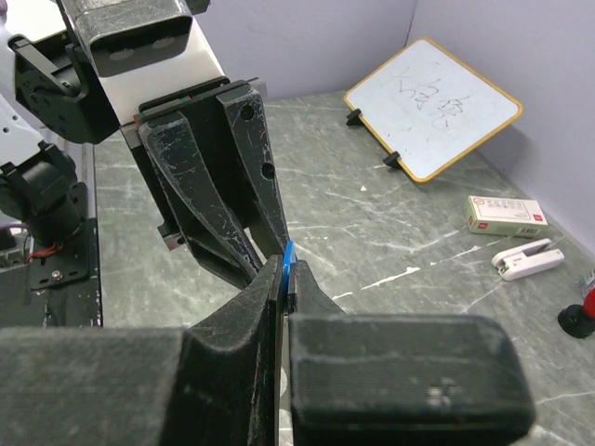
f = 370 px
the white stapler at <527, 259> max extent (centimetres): 9.9
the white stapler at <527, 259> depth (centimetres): 52.6
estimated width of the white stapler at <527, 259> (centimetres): 4.2
